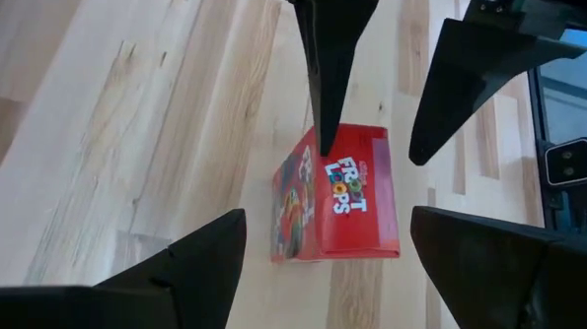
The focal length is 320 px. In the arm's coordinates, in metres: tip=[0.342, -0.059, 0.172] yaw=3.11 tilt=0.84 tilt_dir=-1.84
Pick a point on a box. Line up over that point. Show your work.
Box: pixel (333, 220)
Where the gripper would land: (258, 280)
Gap right in the image: about 0.019 m
Gap up in the image: about 0.015 m
Image right, in the arm's axes = (cos(yaw), sin(yaw)) = (cos(3.11), sin(3.11)) = (-1.000, 0.032)
Image up, in the arm's axes = (-sin(yaw), cos(yaw)) = (-0.032, -1.000)
Move = gap right * image right + gap up * image up = 0.019 * (-1.000, 0.032) + 0.015 * (-0.032, -1.000) = (-0.019, -0.014) m
Target = tip + move = (0.342, -0.059) + (-0.019, -0.014) = (0.323, -0.073) m
Distance to move = sqrt((-0.019)^2 + (-0.014)^2) = 0.024 m
Lined up before the move (within 0.02 m)? 0.024 >= 0.02, so no
